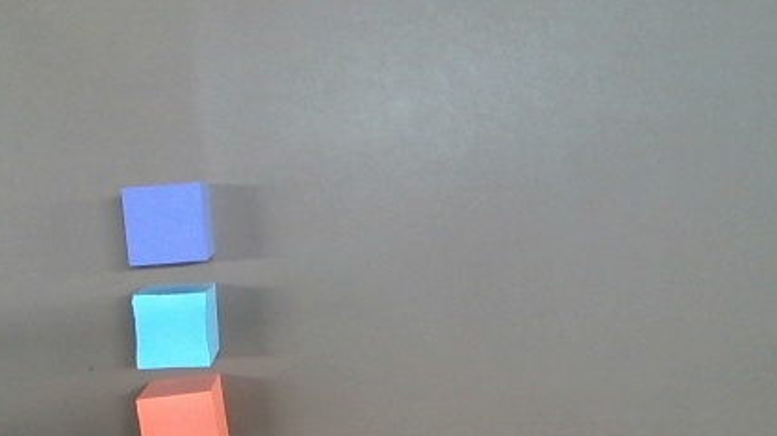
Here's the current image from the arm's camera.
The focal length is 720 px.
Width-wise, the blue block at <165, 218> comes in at sixty-seven millimetres.
